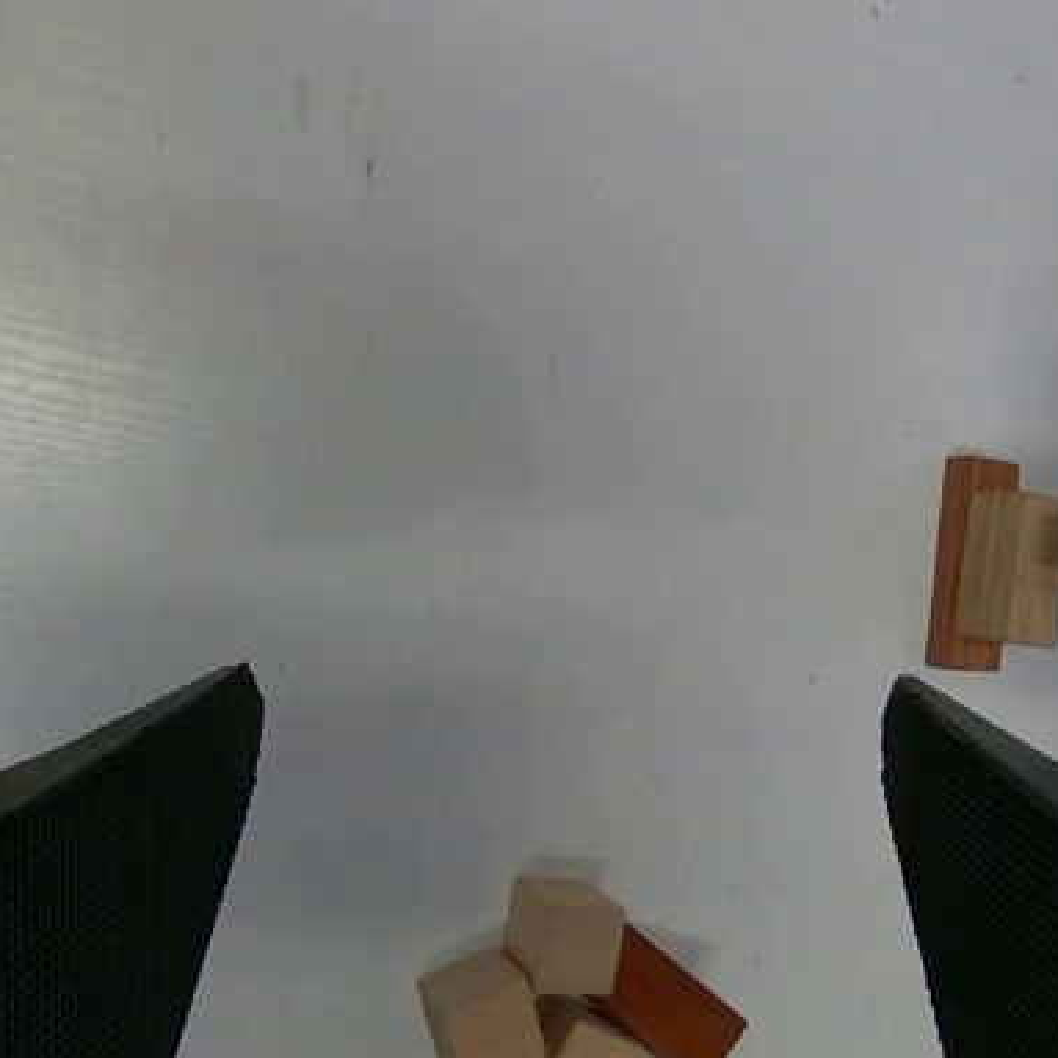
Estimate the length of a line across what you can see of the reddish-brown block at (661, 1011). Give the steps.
Physical size: about 2.8 cm
Endpoints: (637, 1041), (690, 977)
Size in the image = sqrt((690 - 637)^2 + (1041 - 977)^2) = 83 px
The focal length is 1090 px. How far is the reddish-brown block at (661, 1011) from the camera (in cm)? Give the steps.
Depth = focal length * physical size / size in the image = 1090 * 2.8 / 83 = 36.8 cm
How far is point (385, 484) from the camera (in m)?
0.354
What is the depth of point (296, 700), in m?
0.344
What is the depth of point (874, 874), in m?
0.451
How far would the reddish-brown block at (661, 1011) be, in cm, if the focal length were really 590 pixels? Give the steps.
Depth = focal length * physical size / size in the image = 590 * 2.8 / 83 = 19.9 cm
